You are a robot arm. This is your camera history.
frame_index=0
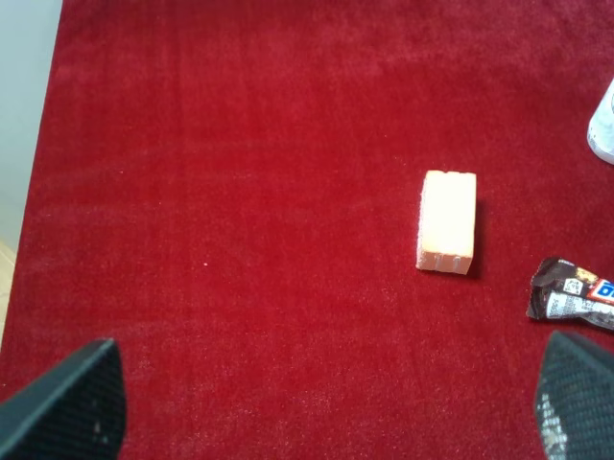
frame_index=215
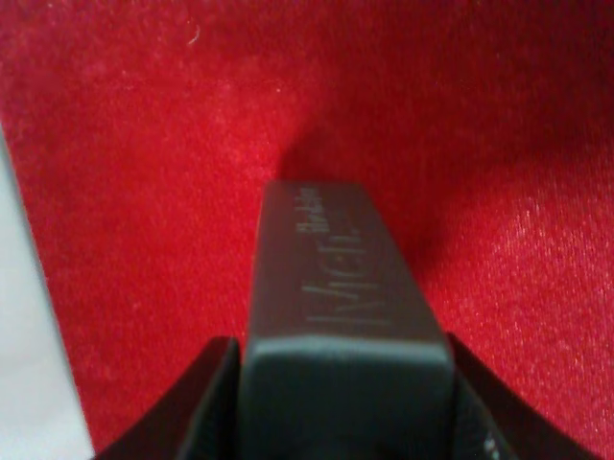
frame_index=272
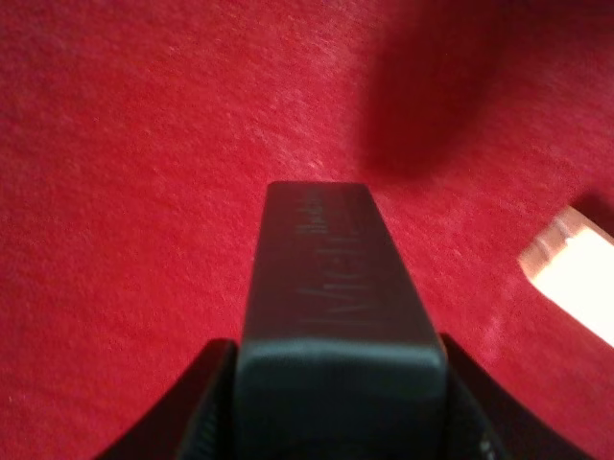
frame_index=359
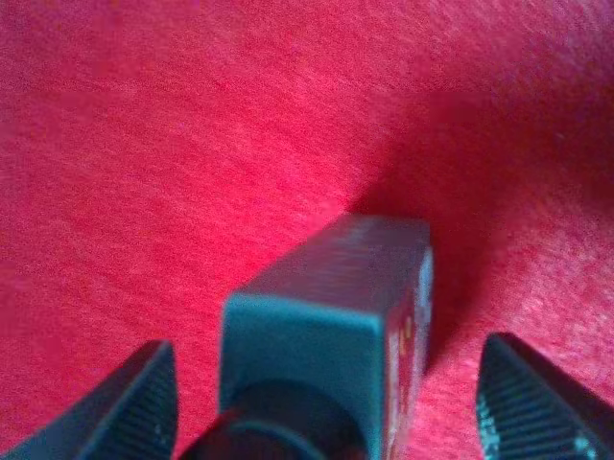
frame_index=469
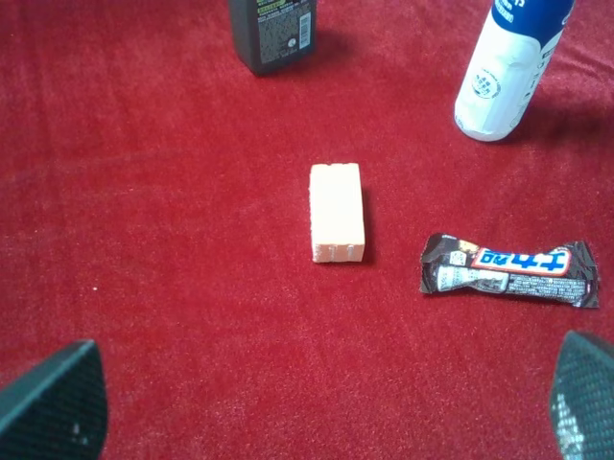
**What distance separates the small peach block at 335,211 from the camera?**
Roughly 15.4 in.

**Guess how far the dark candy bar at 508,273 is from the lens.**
Roughly 14.8 in.

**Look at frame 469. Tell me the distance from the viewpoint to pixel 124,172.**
Roughly 17.0 in.

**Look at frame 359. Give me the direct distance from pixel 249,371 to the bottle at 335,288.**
Roughly 1.0 in.

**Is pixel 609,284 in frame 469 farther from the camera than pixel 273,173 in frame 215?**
Yes.

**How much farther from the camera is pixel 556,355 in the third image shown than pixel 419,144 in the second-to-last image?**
3.6 in.

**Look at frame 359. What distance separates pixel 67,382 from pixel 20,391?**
Roughly 1.2 in.

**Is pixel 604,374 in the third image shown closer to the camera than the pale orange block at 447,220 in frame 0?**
Yes.

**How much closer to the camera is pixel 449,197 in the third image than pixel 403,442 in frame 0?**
2.7 in.

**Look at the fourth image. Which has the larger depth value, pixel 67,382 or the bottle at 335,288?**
Pixel 67,382.

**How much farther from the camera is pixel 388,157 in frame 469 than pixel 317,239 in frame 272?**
12.3 in.

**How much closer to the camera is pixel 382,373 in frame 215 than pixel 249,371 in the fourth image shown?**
0.8 in.

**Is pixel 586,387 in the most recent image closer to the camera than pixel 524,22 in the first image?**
Yes.

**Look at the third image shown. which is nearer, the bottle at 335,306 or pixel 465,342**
The bottle at 335,306.

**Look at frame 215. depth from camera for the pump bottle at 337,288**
Roughly 4.4 in.

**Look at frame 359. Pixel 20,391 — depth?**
Roughly 11.3 in.

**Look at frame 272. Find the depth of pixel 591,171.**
Roughly 10.1 in.

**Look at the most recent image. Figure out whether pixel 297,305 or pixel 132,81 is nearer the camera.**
Pixel 297,305.

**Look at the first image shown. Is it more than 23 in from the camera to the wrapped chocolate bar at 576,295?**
No.

